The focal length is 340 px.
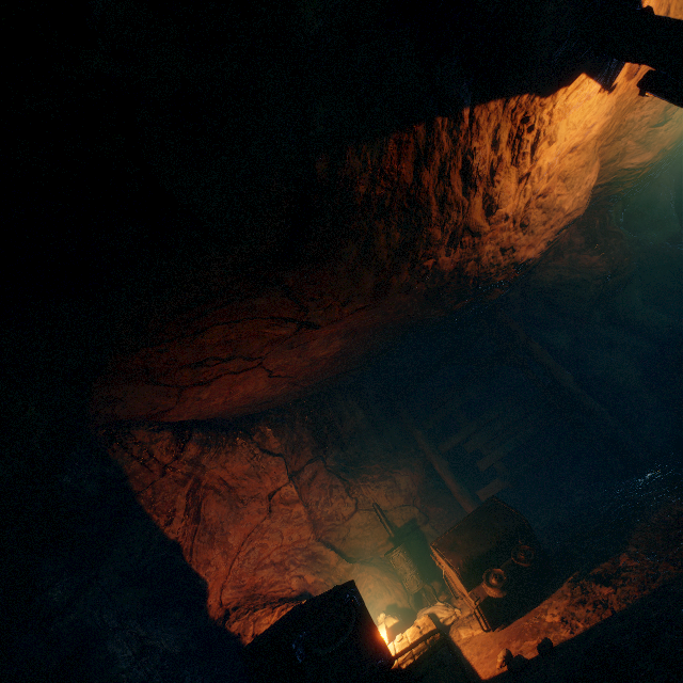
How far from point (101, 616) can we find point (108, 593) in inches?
11.6

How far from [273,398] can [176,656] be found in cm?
445

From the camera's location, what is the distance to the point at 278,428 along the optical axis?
312 inches

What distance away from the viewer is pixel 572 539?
5852 millimetres

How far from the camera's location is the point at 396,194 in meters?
3.65

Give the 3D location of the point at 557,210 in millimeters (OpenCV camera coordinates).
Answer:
(3992, -2415, 6309)

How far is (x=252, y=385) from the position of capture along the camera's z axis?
6242mm

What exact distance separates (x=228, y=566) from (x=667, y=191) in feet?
47.4

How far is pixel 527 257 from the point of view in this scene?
21.6 ft

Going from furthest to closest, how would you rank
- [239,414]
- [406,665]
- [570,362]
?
[570,362]
[239,414]
[406,665]

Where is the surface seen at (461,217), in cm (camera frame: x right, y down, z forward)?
(155, -161, 441)

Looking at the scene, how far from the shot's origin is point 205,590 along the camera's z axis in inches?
252

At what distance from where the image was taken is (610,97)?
5129 millimetres

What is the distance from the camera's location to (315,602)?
440 cm

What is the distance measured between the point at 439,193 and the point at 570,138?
296 centimetres

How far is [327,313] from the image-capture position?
448cm

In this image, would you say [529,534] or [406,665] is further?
[529,534]

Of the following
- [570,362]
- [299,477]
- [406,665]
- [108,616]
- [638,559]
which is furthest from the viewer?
[570,362]

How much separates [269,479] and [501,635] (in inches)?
196

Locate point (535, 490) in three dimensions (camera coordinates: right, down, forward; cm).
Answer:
(487, 375, 859)

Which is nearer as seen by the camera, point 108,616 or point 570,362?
point 108,616

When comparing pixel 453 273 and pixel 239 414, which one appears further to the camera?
pixel 239 414

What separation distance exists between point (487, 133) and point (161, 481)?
6.99 metres
